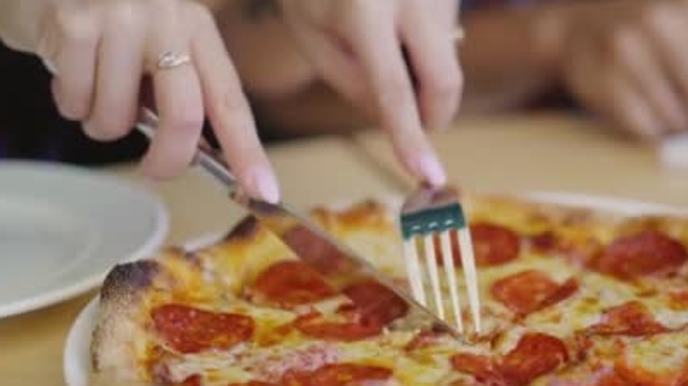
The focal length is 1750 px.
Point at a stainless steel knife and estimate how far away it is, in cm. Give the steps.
Pixel: (312, 245)
Endpoints: (140, 114), (464, 338)
Apparent span = √((464 − 140)² + (338 − 114)²) = 394 px
Real span ≈ 15.2 cm
Depth = focal length × real span ÷ apparent span = 1750 × 15.2 ÷ 394 = 67.5 cm
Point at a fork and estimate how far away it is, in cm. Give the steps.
Pixel: (425, 235)
Endpoints: (423, 188), (461, 331)
Apparent span = √((461 − 423)² + (331 − 188)²) = 148 px
Real span ≈ 5.6 cm
Depth = focal length × real span ÷ apparent span = 1750 × 5.6 ÷ 148 = 66.2 cm
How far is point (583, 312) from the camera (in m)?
0.667
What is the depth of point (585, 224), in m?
0.739
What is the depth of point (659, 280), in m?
0.698
